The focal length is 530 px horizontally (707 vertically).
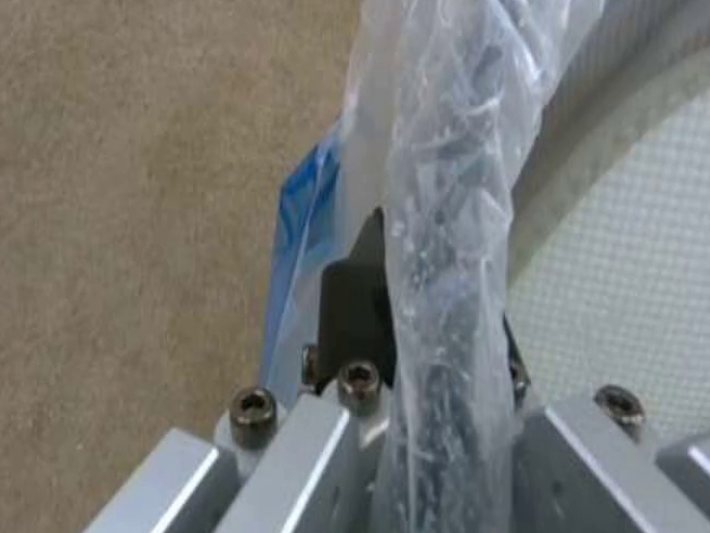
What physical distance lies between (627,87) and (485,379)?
0.116 metres

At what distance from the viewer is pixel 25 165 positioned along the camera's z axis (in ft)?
1.338

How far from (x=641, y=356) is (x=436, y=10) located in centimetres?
14.7

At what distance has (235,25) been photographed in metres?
0.504

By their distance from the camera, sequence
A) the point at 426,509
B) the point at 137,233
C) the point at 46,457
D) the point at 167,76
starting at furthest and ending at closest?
1. the point at 167,76
2. the point at 137,233
3. the point at 46,457
4. the point at 426,509

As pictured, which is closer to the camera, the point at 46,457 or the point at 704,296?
the point at 704,296

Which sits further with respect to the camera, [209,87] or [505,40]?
[209,87]

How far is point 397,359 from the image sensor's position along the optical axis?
9.9 cm

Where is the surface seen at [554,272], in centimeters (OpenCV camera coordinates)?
(7.2, 0.2, 19.1)

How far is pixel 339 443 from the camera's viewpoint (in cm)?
8.4

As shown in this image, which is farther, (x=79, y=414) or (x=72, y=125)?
(x=72, y=125)

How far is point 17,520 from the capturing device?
13.80 inches

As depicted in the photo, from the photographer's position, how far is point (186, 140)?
1.502 ft

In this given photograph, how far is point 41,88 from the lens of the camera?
0.427 metres

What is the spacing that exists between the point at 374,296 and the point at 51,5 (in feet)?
1.501

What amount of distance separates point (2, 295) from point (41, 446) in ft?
0.292

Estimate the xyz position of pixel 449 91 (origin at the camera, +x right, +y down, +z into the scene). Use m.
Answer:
(0.018, -0.025, 0.102)

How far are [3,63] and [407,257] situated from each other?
454 mm

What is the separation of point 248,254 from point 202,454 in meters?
0.376

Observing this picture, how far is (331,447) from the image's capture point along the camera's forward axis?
81 millimetres

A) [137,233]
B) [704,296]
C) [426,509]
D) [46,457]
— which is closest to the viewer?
[426,509]

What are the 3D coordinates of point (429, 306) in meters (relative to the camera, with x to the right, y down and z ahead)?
(0.014, 0.005, 0.098)

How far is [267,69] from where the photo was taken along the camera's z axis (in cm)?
50.3
